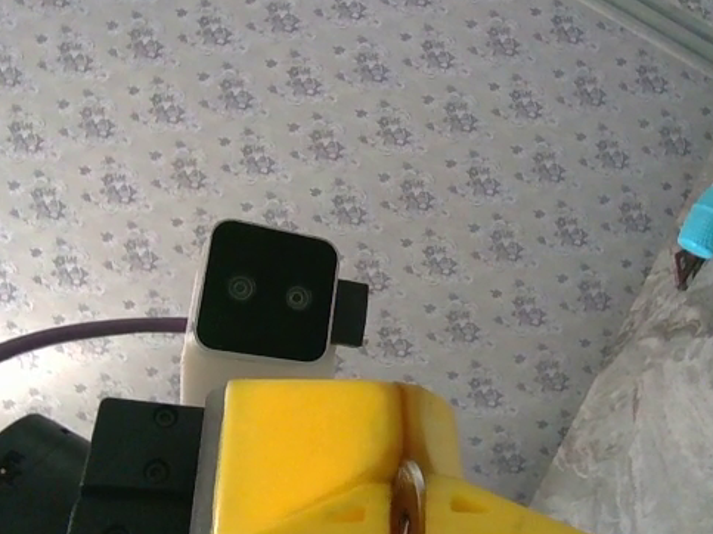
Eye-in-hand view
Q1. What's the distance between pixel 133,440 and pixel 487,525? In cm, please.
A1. Just about 10.9 centimetres.

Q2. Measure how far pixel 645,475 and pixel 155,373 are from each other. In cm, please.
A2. 54.9 centimetres

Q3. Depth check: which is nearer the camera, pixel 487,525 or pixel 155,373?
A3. Pixel 487,525 is closer to the camera.

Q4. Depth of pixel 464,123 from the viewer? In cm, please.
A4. The camera is 73.4 centimetres from pixel 464,123.

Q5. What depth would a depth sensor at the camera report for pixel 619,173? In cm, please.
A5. It's about 72.2 centimetres away.

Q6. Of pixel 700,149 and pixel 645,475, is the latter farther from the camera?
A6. No.

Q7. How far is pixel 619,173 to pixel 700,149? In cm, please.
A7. Close to 11.4 centimetres.

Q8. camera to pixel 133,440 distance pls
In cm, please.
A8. It's 15.1 centimetres away.

